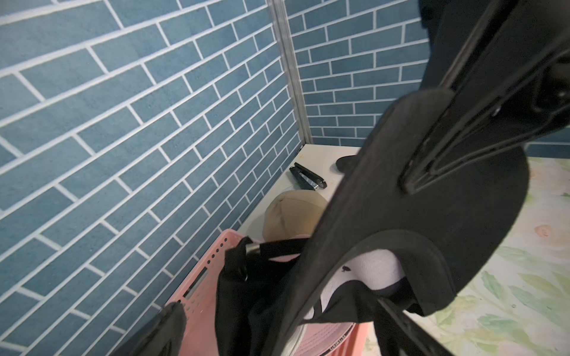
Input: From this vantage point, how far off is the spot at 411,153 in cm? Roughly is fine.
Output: I'd estimate 8 cm.
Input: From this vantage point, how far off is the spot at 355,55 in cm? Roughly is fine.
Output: I'd estimate 54 cm.
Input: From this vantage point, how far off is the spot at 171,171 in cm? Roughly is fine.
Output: I'd estimate 43 cm.
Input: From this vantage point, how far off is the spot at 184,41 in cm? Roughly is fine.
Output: I'd estimate 40 cm.
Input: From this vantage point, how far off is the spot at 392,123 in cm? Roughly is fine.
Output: I'd estimate 7 cm.
